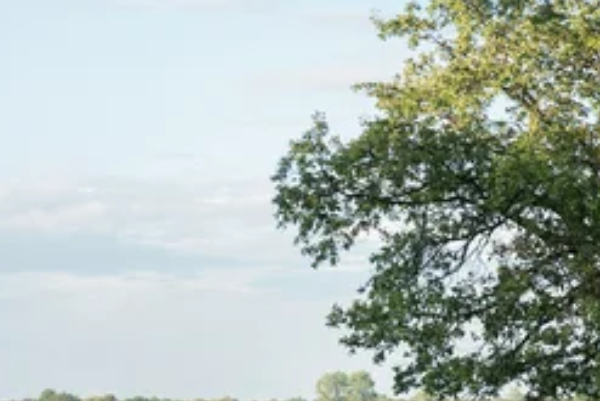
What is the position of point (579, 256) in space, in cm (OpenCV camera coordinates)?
(590, 118, 3106)

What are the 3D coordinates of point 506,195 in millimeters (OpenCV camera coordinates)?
(4355, -101, 31015)

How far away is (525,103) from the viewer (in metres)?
32.9

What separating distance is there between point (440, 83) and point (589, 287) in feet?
18.7

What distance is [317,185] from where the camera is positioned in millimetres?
33585

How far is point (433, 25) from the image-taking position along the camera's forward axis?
34.8m

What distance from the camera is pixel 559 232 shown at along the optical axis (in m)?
32.0

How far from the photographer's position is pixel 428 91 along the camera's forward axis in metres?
33.5

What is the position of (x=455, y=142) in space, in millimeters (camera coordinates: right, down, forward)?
(3379, -1265, 31950)

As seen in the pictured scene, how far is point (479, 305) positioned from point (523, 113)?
4.40 m

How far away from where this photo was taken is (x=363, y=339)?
32.2 m

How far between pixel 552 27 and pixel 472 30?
7.17ft

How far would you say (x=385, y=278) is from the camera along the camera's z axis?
32315mm

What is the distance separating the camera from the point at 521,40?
32.7 meters

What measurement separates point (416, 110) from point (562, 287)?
5.12 m

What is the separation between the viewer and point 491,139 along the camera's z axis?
107 ft

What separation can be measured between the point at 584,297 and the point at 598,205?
2.27 m

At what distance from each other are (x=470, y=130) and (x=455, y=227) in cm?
221
